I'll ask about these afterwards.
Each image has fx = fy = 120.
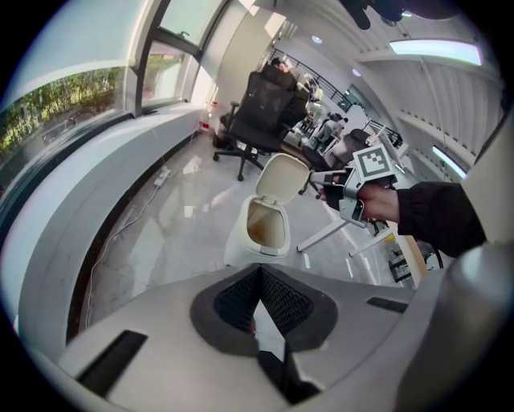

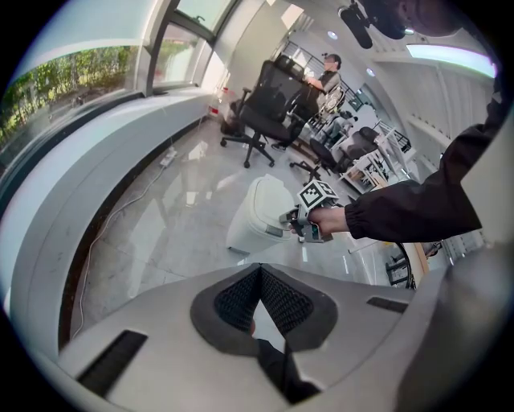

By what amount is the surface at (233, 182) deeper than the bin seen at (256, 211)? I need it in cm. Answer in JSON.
{"answer_cm": 55.7}
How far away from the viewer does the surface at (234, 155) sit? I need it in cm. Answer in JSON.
{"answer_cm": 118.4}
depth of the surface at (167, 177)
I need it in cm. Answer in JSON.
{"answer_cm": 71.2}
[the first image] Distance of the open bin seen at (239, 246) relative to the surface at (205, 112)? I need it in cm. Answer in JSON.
{"answer_cm": 149.4}
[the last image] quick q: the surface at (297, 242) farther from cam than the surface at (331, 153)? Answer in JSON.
{"answer": false}
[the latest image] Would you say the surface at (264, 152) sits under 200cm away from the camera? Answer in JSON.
{"answer": true}
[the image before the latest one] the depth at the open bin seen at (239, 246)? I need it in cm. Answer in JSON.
{"answer_cm": 41.8}
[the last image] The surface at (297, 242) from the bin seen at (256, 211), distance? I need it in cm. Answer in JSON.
{"answer_cm": 69.7}
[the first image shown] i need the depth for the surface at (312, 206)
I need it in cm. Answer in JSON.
{"answer_cm": 151.8}
